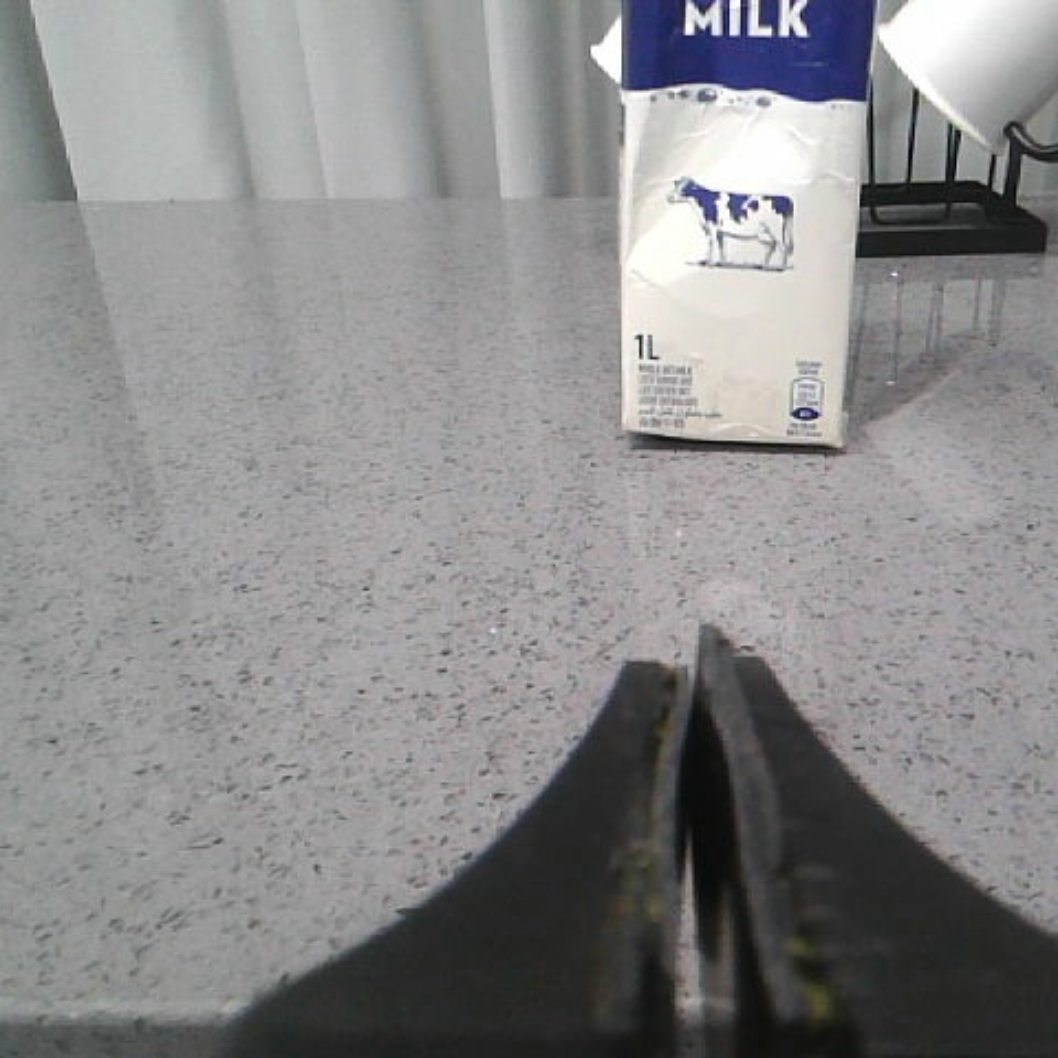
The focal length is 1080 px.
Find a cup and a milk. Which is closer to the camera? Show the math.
Cup: at (984, 60), depth ≈ 51.9 cm
Milk: at (743, 89), depth ≈ 31.3 cm
Comparison: 31.3 < 51.9
Closer to the camera: milk
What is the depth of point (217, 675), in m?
0.255
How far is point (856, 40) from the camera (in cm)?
30.5
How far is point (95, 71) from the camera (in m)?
0.712
